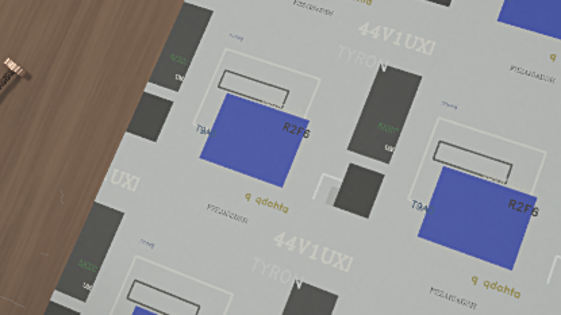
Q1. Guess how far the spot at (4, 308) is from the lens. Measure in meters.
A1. Close to 0.327 meters.

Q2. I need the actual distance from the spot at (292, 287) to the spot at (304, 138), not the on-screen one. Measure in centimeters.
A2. Best guess: 5.9 centimeters.

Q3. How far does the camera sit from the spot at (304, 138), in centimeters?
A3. That's 32.4 centimeters.

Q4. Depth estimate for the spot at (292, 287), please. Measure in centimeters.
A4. It's 30.9 centimeters away.

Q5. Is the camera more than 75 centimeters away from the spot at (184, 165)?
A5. No

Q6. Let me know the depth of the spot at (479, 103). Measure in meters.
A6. That's 0.316 meters.

